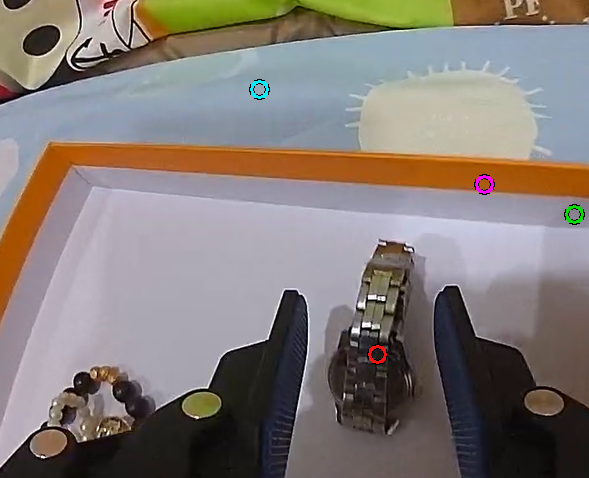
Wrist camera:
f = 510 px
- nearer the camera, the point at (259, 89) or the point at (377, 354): the point at (377, 354)
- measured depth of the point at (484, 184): 131 millimetres
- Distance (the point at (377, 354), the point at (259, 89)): 127 millimetres
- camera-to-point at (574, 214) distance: 130 millimetres
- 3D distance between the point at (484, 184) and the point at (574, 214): 29 millimetres
